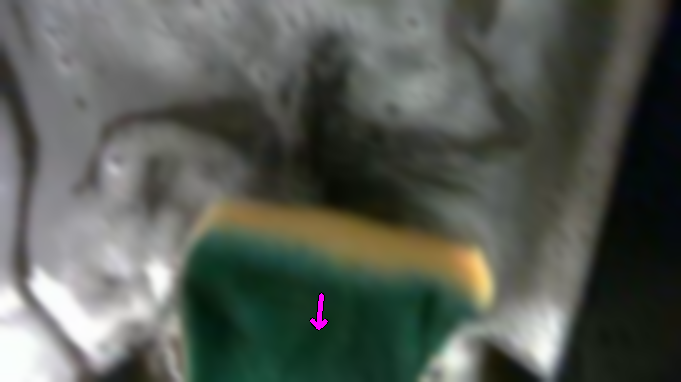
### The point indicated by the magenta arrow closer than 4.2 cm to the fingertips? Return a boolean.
true

